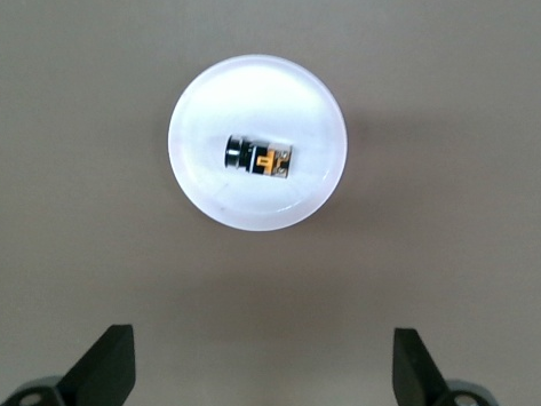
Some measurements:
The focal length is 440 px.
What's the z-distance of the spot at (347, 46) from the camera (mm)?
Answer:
Maybe 443 millimeters.
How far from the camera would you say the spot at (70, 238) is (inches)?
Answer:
Its depth is about 20.5 inches.
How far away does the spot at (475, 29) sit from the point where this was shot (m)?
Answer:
0.431 meters from the camera.
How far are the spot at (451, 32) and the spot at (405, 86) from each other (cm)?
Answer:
~7.0 centimeters
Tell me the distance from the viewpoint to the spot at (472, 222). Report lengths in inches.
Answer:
It's 19.3 inches away.
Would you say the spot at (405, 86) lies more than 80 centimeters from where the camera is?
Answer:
No.
